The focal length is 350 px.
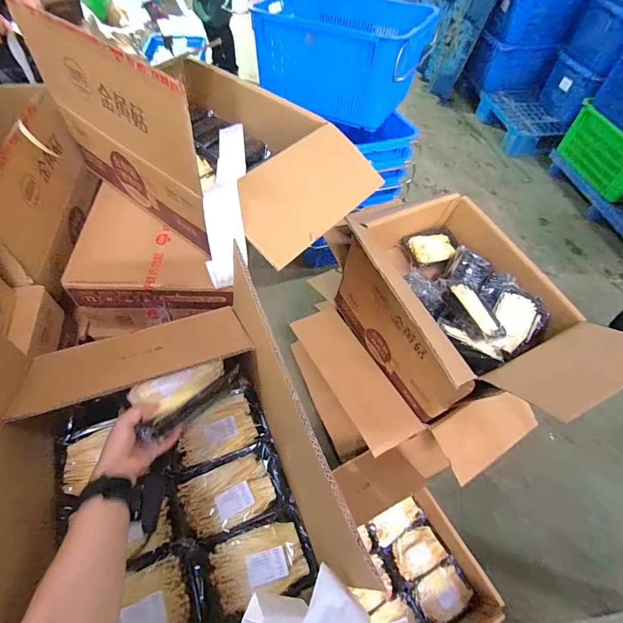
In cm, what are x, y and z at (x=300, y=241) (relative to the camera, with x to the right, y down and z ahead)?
(-2.5, -13.3, 68.2)

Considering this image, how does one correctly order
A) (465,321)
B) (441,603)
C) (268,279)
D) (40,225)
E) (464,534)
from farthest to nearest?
(268,279) → (464,534) → (441,603) → (465,321) → (40,225)

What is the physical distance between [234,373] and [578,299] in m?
2.200

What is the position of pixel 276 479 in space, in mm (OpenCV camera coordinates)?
(-65, 298, 619)

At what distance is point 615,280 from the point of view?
2274 mm

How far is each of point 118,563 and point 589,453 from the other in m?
1.770

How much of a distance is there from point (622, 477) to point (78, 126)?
220.4 centimetres

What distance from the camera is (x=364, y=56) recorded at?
52.20 inches

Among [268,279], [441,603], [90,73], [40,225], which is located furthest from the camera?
[268,279]

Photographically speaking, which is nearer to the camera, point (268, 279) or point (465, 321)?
point (465, 321)

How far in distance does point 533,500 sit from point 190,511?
131.5 cm

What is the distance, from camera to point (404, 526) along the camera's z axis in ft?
4.003

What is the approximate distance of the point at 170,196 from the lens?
72.9 cm

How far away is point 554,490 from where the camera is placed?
4.516 feet

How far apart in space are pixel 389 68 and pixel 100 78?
109.1 centimetres

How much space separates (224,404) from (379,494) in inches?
26.67

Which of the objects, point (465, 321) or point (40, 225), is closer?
point (40, 225)

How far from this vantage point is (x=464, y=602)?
1.107 meters

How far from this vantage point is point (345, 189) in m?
0.784

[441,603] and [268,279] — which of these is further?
[268,279]

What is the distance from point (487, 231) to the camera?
4.104 feet

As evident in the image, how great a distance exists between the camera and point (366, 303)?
113.8 centimetres

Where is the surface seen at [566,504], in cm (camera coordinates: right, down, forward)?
(92.3, 70.8, 136.3)
